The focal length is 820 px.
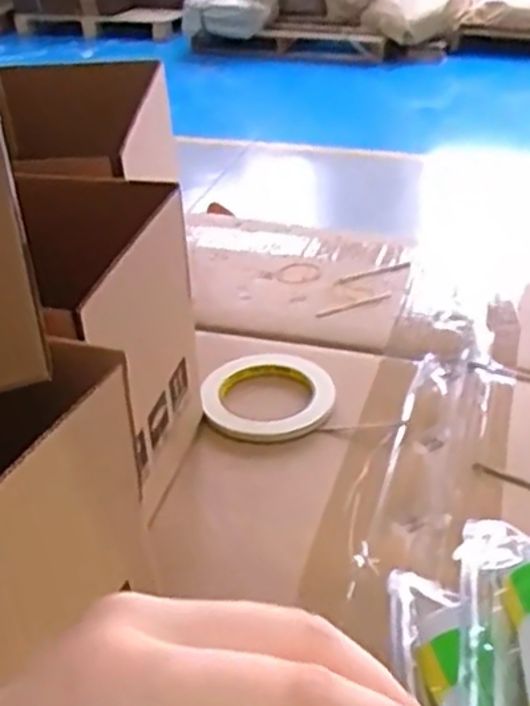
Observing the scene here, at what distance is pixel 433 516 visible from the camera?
1.841 feet

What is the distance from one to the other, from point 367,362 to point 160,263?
260 millimetres

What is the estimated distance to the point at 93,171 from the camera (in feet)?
1.924

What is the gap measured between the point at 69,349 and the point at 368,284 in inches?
19.58

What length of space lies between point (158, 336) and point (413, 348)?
285 millimetres

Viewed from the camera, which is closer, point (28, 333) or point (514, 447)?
point (28, 333)

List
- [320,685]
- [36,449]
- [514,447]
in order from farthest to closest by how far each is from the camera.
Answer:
[514,447] > [36,449] > [320,685]

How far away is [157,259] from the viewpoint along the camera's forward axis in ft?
1.736

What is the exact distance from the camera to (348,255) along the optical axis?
923 millimetres

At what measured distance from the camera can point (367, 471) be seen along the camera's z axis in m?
0.604

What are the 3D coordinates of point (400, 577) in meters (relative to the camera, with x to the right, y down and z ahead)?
(0.077, 0.128, 0.459)

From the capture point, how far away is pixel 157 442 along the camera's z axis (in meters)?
0.563

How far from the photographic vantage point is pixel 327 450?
633 millimetres

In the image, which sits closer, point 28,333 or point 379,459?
point 28,333

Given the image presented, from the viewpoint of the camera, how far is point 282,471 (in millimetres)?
614

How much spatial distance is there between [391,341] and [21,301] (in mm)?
468

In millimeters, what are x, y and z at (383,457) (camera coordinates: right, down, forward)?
(90, 80, 622)

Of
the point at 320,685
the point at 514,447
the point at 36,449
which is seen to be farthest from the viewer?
the point at 514,447

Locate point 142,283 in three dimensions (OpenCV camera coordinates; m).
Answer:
(-0.075, -0.042, 0.507)

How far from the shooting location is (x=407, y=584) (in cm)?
45.9

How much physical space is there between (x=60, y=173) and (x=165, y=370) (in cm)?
16.0

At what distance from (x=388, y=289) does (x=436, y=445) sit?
24.6 cm

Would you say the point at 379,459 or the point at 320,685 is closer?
the point at 320,685
